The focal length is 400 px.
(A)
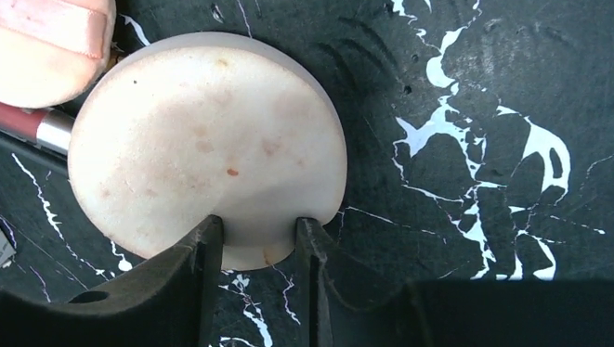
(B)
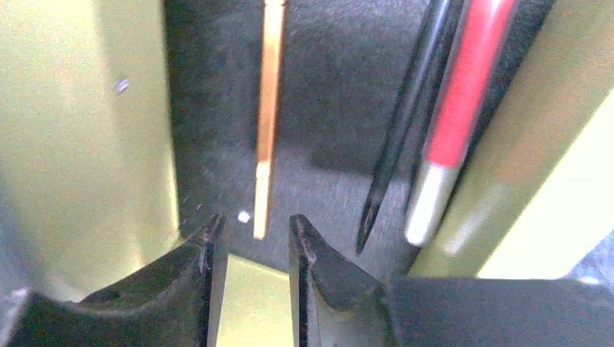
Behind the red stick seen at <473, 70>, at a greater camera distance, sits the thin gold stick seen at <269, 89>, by 3 cm.
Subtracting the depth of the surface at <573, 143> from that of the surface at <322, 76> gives 7 cm.
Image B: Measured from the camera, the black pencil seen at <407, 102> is 14 cm away.
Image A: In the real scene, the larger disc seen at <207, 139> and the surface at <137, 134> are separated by 2 cm, point to point.
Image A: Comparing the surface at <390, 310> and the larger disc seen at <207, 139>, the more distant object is the larger disc seen at <207, 139>.
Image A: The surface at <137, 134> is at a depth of 12 cm.
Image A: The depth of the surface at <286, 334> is 18 cm.
